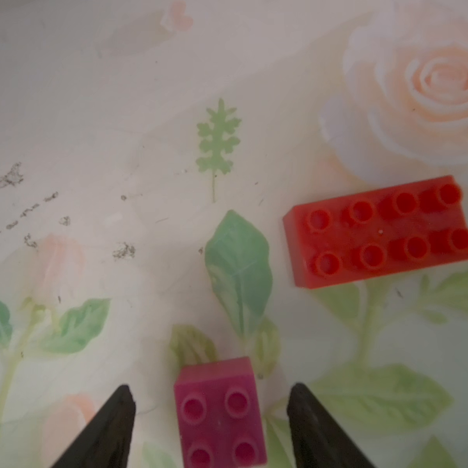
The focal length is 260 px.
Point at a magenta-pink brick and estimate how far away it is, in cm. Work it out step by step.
Location: (216, 387)
Opposite edges: (178, 422), (259, 410)
Size in pixels = √((259 − 178)² + (422 − 410)²) = 82 px
True size ≈ 3.0 cm
Distance from the camera = focal length × true size ÷ size in pixels = 260 × 3.0 ÷ 82 = 9.5 cm
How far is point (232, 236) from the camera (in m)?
0.123
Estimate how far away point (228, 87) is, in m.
0.130
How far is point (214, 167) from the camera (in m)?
0.127
